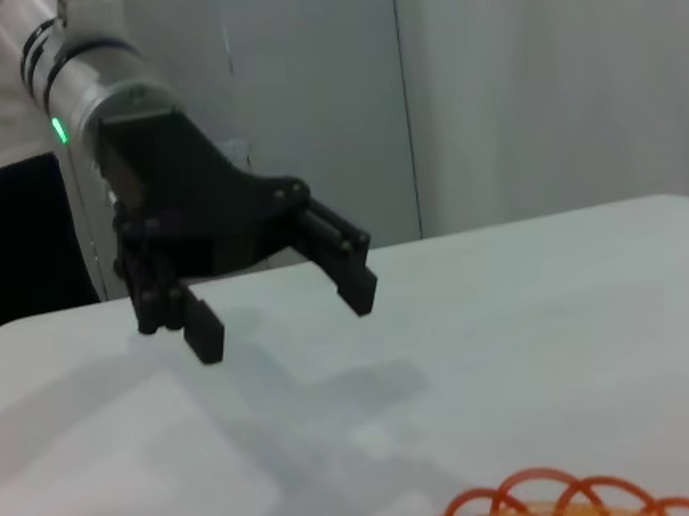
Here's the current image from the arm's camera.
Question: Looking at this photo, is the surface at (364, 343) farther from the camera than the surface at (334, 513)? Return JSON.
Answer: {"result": true}

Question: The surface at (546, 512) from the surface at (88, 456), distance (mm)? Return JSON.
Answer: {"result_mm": 291}

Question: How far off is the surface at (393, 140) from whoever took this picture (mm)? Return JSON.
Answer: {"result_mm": 1737}

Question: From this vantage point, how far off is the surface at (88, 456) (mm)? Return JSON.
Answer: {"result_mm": 568}

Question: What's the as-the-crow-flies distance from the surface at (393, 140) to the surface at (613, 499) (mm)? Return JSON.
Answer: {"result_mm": 1312}

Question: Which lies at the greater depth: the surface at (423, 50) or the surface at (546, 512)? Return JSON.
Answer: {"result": "surface at (423, 50)"}

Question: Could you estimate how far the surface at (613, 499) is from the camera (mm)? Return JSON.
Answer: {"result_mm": 468}

